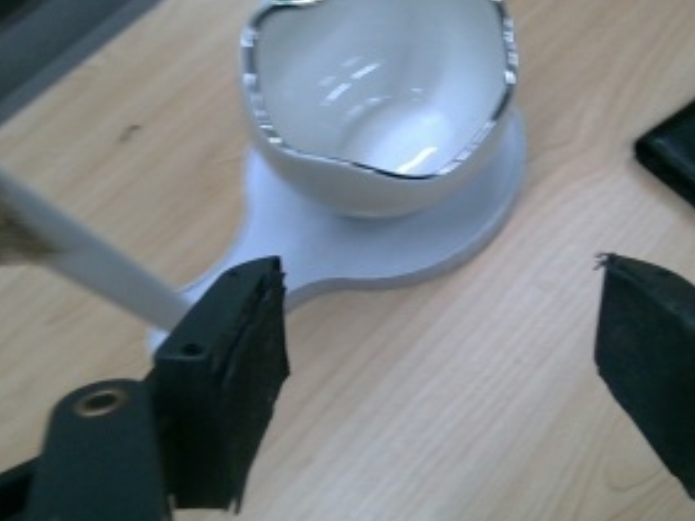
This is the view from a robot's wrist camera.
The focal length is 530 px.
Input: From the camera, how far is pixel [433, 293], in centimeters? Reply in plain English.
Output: From the lens, pixel [433, 293] is about 28.4 cm away.
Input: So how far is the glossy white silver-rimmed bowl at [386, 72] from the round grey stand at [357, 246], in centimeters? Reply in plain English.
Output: As the crow flies, the glossy white silver-rimmed bowl at [386, 72] to the round grey stand at [357, 246] is 10.9 cm.
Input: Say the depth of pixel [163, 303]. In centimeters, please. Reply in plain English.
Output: The distance between the lens and pixel [163, 303] is 25.0 cm.
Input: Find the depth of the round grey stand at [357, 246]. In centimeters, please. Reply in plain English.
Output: The camera is separated from the round grey stand at [357, 246] by 29.4 cm.
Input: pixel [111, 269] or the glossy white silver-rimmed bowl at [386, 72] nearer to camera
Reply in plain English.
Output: Of the glossy white silver-rimmed bowl at [386, 72] and pixel [111, 269], the one nearer the lens is pixel [111, 269].
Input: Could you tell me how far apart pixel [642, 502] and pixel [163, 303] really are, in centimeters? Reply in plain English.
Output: Measured in 3D, the distance from pixel [642, 502] to pixel [163, 303] is 22.9 cm.
